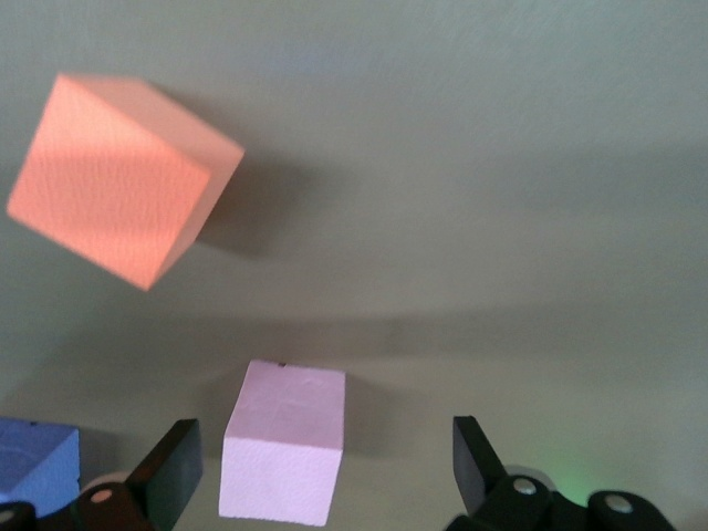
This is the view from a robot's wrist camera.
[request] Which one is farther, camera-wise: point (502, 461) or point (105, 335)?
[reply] point (502, 461)
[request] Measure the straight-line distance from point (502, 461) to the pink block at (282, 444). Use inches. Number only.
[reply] 6.8
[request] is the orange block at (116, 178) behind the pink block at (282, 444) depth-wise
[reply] no
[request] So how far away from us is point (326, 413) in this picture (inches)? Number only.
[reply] 8.9
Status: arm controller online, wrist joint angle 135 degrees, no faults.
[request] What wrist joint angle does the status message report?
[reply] The reported wrist joint angle is 135 degrees.
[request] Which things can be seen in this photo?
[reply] An orange block, a light purple-pink block, part of a blue block and two black gripper fingers are in view.
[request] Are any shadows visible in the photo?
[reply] Yes, there are shadows.
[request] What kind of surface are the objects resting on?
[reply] They are resting on a plain, greyish surface.
